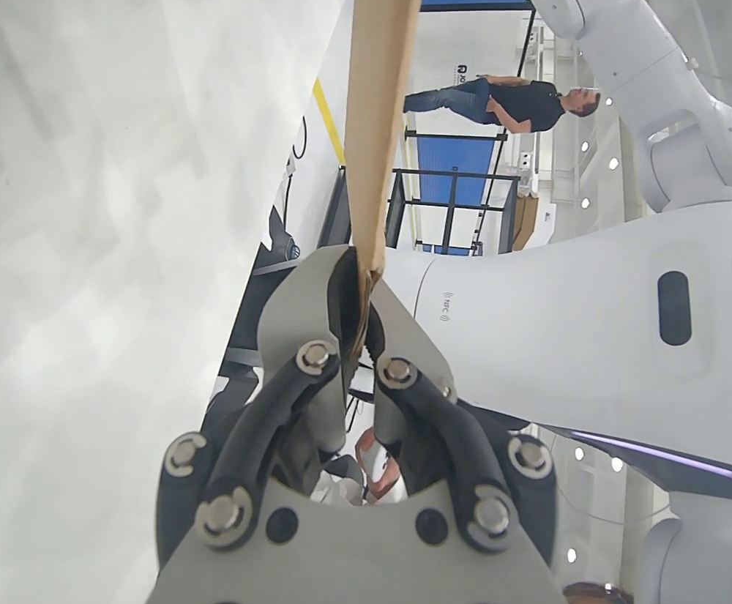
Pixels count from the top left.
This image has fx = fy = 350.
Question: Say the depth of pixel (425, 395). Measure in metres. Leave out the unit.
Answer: 0.083

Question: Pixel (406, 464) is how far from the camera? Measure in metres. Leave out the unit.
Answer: 0.090

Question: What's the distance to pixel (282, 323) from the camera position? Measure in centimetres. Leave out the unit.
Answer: 10.1

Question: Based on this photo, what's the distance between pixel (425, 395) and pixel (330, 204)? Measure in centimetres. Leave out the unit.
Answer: 220.6

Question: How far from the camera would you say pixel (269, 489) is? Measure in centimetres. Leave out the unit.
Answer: 6.7

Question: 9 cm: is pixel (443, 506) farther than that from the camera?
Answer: No.

